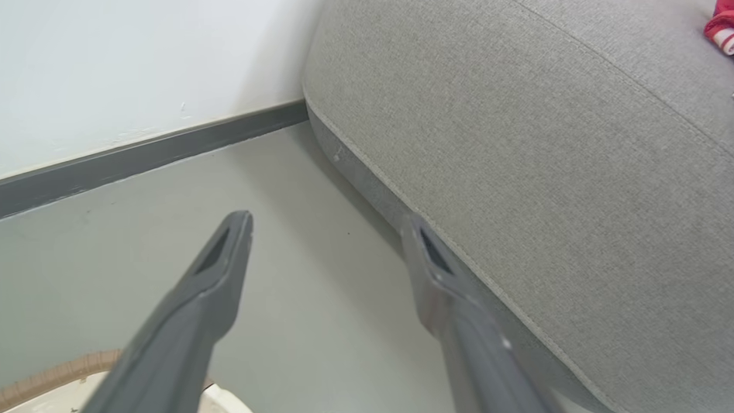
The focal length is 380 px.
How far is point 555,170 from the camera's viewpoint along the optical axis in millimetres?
320

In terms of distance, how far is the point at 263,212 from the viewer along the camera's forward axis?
47.4 cm

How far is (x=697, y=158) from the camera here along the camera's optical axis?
0.28 m

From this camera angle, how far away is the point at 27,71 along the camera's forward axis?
0.27 m

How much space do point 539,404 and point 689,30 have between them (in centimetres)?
41.5

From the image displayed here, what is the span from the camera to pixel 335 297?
0.45 meters

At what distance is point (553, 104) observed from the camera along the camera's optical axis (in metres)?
0.31

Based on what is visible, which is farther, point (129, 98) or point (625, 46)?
point (129, 98)

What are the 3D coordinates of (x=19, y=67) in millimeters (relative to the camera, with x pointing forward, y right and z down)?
(264, -281, -115)

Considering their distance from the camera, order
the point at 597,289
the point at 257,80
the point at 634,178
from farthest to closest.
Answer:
the point at 257,80, the point at 597,289, the point at 634,178

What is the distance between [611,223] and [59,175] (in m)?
0.52

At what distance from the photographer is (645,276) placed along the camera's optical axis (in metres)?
0.31

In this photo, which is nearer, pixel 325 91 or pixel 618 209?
pixel 618 209

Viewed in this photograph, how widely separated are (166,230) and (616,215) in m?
0.43

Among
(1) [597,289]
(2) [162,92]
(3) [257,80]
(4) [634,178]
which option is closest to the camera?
(4) [634,178]

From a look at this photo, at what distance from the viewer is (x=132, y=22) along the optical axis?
310mm

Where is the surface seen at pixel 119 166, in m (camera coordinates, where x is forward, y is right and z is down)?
(0.404, -0.288, -0.047)

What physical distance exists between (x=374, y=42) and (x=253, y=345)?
0.33m

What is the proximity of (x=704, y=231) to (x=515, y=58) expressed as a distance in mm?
185

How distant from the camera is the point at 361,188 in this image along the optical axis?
481 mm

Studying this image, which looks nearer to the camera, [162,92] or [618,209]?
[618,209]

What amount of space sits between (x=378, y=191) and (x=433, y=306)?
35.9 cm

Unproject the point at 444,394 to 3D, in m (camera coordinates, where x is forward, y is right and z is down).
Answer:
(0.429, 0.088, 0.213)
